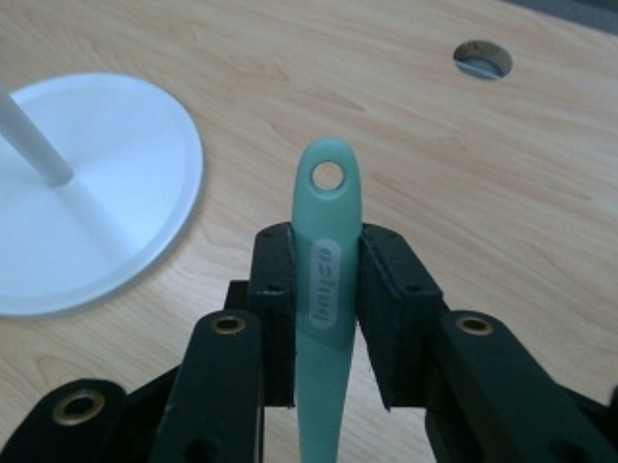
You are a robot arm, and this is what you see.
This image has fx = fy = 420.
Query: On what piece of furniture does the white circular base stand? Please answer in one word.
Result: Table
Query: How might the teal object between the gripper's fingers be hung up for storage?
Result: It may be hung by passing a hook through the hole at the end of its handle.
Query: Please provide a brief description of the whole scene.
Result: A black two-fingered gripper holds a teal handle with a hole at its end and a pale label along its length. Behind it is a light wood-grain tabletop with a round cut-out, and a white circular base with an upright pole stands on the left.
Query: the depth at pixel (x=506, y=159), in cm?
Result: The camera is 31.4cm from pixel (x=506, y=159).
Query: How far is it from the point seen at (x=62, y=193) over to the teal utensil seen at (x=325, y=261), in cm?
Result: About 25.8cm.
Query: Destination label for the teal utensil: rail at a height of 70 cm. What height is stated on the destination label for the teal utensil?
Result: The stated height is 70 cm.
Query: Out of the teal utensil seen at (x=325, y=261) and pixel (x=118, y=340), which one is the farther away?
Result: Looks like pixel (x=118, y=340).
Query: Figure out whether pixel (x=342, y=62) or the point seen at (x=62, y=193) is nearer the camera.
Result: The point seen at (x=62, y=193).
